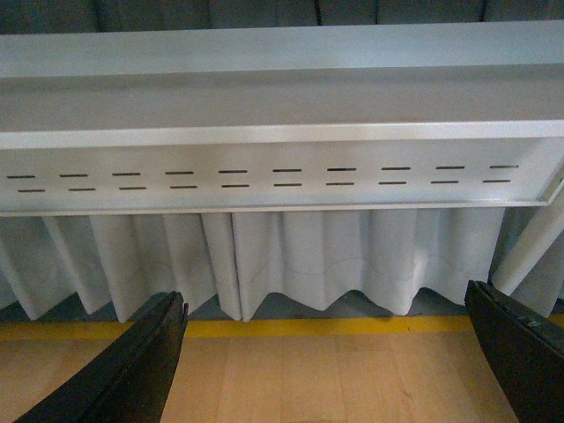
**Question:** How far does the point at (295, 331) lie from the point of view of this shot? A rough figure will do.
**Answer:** Close to 0.80 m.

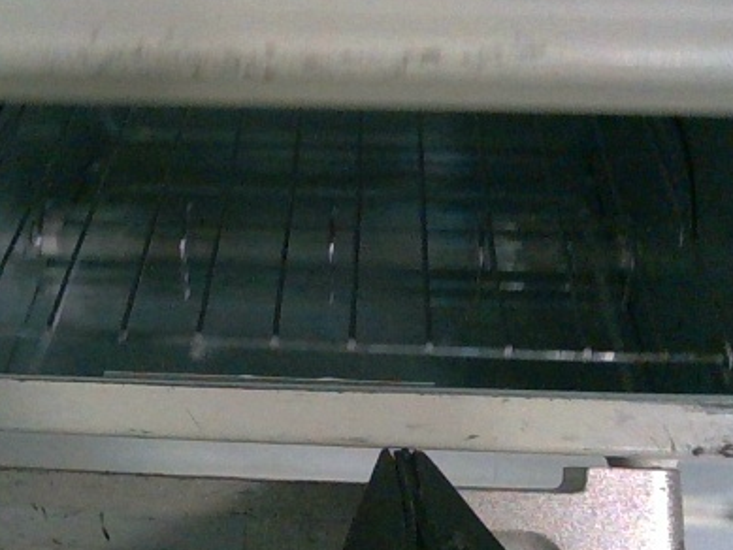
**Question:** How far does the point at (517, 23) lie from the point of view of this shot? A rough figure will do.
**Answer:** Close to 0.13 m.

